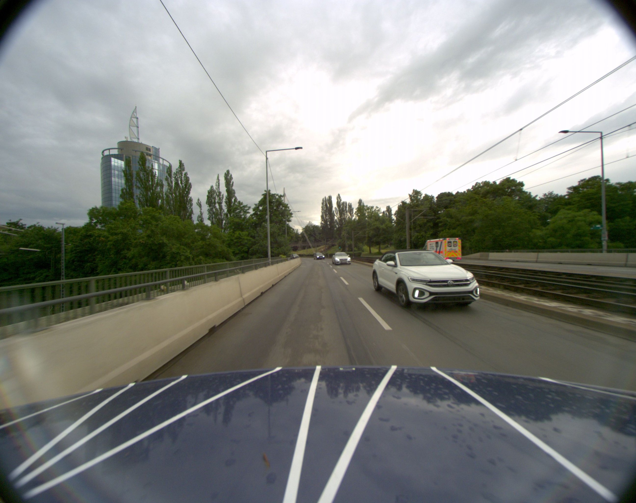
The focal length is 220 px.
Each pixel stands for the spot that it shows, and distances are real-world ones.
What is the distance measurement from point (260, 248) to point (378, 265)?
35.3 m

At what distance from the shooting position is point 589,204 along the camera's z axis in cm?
2681

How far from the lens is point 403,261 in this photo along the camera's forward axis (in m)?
8.52

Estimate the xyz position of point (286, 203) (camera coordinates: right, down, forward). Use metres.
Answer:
(-8.08, -12.31, 54.84)

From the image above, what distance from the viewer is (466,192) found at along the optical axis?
163ft

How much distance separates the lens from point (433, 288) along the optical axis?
6356 mm

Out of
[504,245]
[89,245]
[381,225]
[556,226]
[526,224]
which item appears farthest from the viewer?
[381,225]

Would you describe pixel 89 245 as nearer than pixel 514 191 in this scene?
Yes

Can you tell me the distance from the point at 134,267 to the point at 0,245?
1079 inches

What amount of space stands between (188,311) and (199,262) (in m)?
26.8

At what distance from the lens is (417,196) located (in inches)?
1997

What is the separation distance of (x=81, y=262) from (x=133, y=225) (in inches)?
336

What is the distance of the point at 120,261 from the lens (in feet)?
92.8

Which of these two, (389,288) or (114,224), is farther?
(114,224)

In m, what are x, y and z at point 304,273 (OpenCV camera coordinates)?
(-1.14, 1.50, 16.95)

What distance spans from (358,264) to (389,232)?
43343 mm

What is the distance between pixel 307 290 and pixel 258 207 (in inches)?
2040

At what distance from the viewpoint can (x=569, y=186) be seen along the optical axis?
149ft

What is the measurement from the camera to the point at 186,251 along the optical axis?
2710 cm

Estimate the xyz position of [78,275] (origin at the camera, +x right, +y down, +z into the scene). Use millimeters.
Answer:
(-32058, 2885, 29782)

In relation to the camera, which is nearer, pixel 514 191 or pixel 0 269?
pixel 0 269

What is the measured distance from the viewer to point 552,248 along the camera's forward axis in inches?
1012

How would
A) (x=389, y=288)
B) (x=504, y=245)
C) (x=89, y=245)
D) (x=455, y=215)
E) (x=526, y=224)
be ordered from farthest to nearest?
1. (x=455, y=215)
2. (x=89, y=245)
3. (x=504, y=245)
4. (x=526, y=224)
5. (x=389, y=288)
